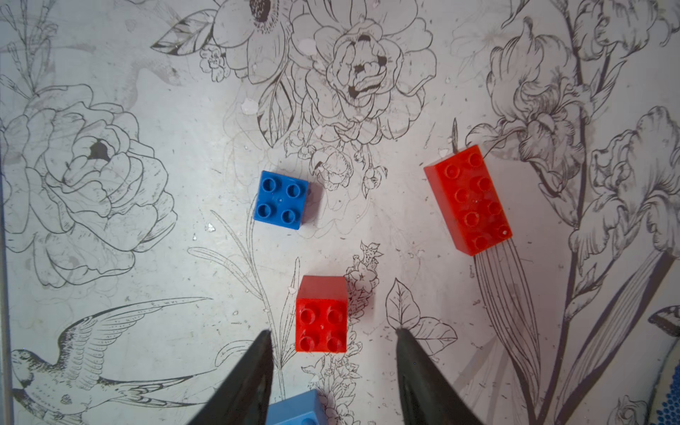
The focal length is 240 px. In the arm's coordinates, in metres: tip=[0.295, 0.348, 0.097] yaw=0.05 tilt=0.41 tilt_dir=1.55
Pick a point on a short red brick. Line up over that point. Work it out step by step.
Short red brick: pixel (321, 316)
Spot straight below the gripper: (333, 289)
Error right in the image ~ -0.008 m
Error up in the image ~ -0.013 m
Image right, in the arm's axes = (cos(yaw), sin(yaw)) = (cos(0.05), sin(0.05)) = (0.999, 0.050)
Image up, in the arm's axes = (-sin(yaw), cos(yaw)) = (-0.050, 0.999)
Move = error right * image right + error up * image up = -0.008 * (0.999, 0.050) + (-0.013) * (-0.050, 0.999) = (-0.007, -0.013) m
Target = tip + move = (0.295, 0.348) + (-0.007, -0.013) = (0.288, 0.335) m
Distance to move = sqrt((-0.007)**2 + (-0.013)**2) = 0.015 m
Already lined up (within 0.02 m)? 0.015 < 0.02, so yes
